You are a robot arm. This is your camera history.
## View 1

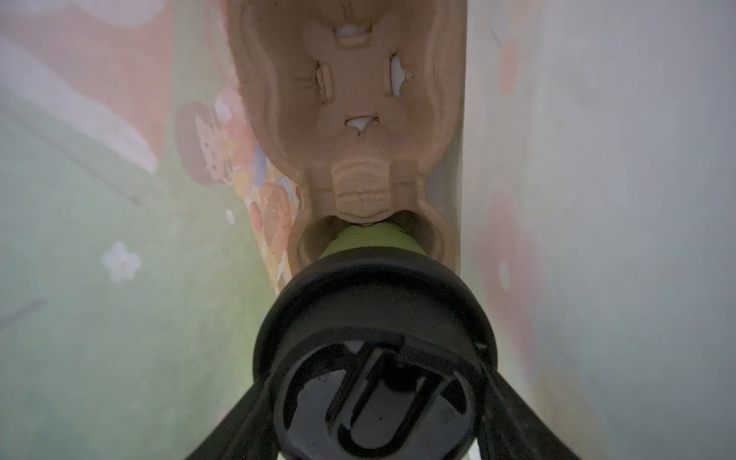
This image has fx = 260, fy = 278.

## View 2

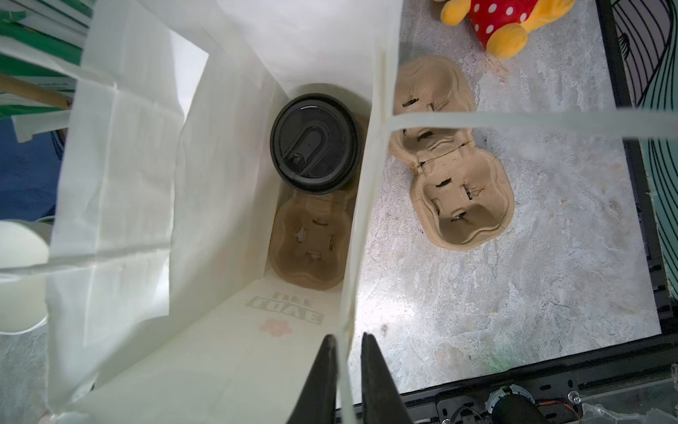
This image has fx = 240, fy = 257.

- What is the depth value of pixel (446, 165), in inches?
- 11.2 in.
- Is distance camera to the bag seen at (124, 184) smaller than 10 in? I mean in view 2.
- yep
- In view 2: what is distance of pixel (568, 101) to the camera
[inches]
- Roughly 12.8 in.
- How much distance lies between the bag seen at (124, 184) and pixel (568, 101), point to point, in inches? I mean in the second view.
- ~19.3 in
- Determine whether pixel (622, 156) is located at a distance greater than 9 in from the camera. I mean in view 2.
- yep
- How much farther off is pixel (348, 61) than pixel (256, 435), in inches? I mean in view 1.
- About 3.3 in further away.
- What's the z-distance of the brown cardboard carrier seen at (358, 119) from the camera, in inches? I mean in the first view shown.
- Maybe 6.1 in.
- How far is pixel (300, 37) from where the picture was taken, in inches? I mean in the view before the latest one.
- Looks like 5.3 in.
